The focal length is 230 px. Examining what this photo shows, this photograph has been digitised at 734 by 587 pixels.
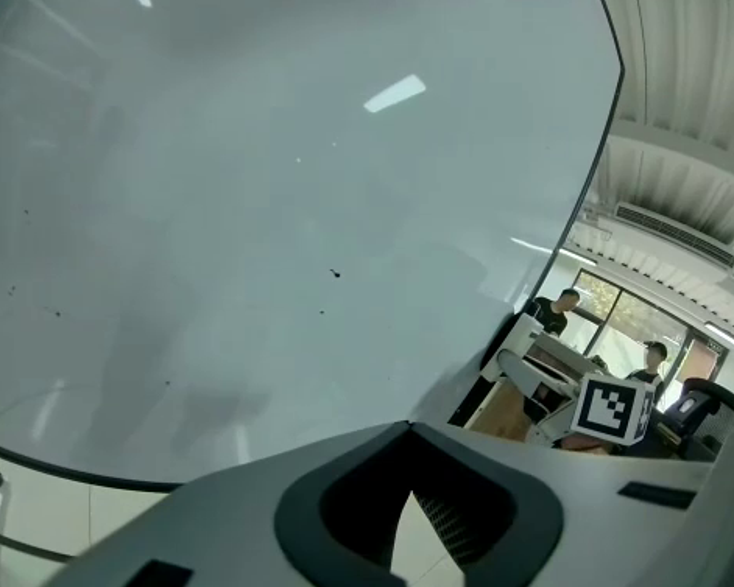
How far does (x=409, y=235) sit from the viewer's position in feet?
0.599

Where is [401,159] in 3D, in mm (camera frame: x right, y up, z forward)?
(21, 94, 151)

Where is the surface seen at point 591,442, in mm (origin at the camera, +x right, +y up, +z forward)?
(231, -164, 155)

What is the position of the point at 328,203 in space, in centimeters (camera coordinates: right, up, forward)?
(-2.6, 5.7, 14.6)

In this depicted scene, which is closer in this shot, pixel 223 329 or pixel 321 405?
pixel 223 329

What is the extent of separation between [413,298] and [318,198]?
0.121 meters

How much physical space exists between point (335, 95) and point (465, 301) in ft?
0.750

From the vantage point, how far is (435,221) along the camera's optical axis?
0.187 meters

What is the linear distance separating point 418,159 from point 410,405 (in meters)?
0.294

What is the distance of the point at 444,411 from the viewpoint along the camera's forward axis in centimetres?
37.7

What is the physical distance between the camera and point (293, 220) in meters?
0.143

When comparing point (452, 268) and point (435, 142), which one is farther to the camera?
point (452, 268)

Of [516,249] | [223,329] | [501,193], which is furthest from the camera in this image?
[516,249]

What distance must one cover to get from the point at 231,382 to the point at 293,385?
0.168ft

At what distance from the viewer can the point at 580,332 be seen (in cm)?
357.4

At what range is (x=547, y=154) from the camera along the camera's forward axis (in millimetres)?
209

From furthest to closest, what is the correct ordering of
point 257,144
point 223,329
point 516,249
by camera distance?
point 516,249, point 223,329, point 257,144

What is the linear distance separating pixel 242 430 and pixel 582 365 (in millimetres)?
1411

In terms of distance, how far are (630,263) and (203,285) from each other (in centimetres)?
545.9

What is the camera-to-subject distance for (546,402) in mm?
215

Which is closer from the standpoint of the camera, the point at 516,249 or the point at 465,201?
the point at 465,201

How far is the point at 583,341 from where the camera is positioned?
3.490 metres

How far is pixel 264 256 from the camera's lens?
0.145 meters
